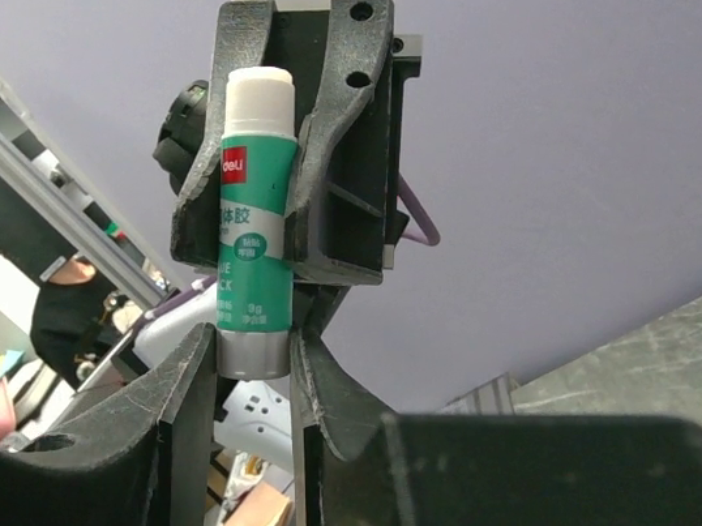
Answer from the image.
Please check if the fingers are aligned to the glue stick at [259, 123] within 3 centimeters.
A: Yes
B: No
B
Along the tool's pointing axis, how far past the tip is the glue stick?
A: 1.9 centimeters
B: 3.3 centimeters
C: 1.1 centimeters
B
